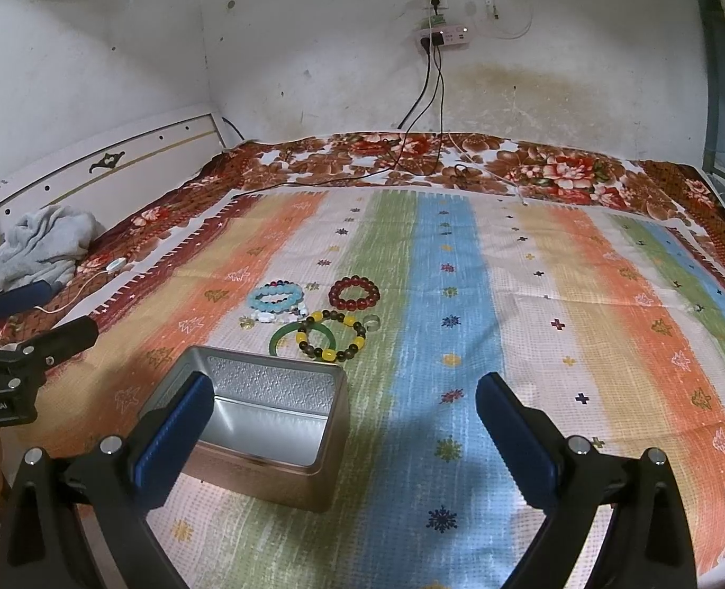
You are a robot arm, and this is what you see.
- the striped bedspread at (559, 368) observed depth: 29.5 cm
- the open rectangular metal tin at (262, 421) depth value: 26.8 cm
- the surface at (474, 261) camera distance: 48.2 cm
